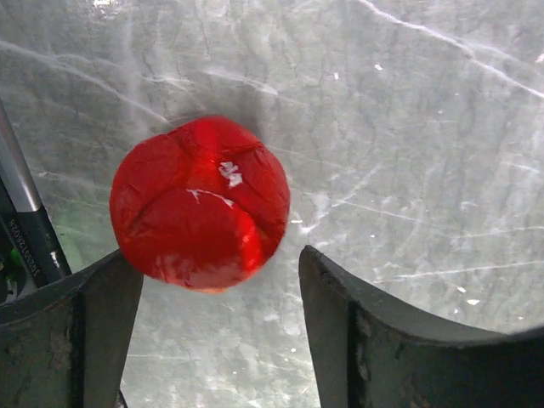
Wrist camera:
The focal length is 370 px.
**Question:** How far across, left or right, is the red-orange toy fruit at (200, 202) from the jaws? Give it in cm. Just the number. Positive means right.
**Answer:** -0.4

